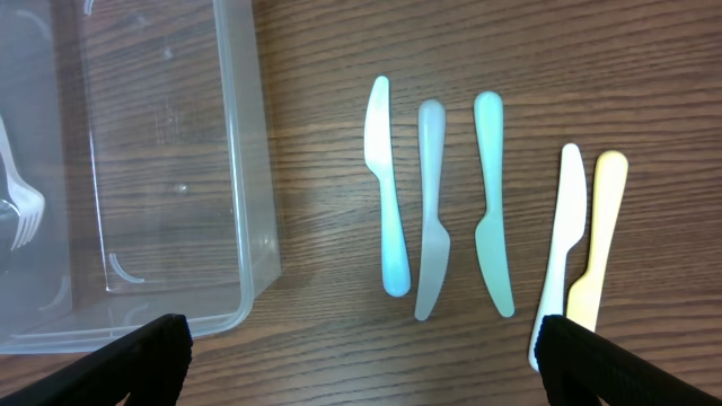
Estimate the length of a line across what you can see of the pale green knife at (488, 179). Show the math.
Real span ~ 16.9 cm
Opposite edges: (484, 93), (496, 307)
Span in pixels = sqrt((496 - 484)**2 + (307 - 93)**2) = 214 px
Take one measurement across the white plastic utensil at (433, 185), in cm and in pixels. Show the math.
Real span ~ 16.6 cm
Opposite edges: (432, 308), (435, 101)
Span in pixels = sqrt((435 - 432)**2 + (308 - 101)**2) = 207 px
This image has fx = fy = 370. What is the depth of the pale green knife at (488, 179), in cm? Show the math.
Depth = focal length * real span / span in pixels = 370 * 16.9 / 214 = 29.2 cm
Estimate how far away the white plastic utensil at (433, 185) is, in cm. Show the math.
Depth = focal length * real span / span in pixels = 370 * 16.6 / 207 = 29.7 cm
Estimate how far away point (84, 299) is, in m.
0.323
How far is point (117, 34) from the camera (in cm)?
32.5
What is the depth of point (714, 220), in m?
0.272
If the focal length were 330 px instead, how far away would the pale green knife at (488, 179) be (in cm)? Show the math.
Depth = focal length * real span / span in pixels = 330 * 16.9 / 214 = 26.1 cm
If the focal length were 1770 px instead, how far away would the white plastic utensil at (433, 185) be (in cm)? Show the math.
Depth = focal length * real span / span in pixels = 1770 * 16.6 / 207 = 141.9 cm
